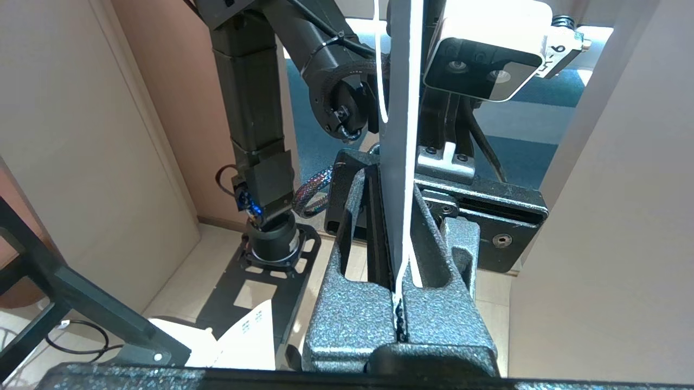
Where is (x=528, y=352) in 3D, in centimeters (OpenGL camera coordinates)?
(45.9, -39.5, -86.2)

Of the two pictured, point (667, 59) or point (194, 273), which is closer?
point (667, 59)

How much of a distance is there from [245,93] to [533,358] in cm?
86.1

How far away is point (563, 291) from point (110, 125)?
1170 millimetres

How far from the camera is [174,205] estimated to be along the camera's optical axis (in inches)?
45.91

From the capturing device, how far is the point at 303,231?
68.5 centimetres

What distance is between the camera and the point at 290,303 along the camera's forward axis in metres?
0.585

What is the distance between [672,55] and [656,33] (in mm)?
93

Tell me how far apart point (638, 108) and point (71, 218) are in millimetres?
1219

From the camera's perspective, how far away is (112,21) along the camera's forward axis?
2.919 feet

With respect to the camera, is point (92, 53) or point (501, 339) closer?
point (92, 53)

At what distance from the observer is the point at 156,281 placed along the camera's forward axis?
3.689 feet

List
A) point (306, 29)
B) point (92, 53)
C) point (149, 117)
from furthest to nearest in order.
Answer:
point (149, 117) → point (92, 53) → point (306, 29)

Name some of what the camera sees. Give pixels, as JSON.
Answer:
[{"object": "sign", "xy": [398, 136]}]

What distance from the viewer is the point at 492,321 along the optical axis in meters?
1.126

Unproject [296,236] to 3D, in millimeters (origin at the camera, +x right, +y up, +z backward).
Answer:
(-89, -76, -641)

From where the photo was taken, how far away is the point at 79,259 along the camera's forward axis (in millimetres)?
883

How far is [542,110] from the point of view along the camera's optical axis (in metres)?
2.082
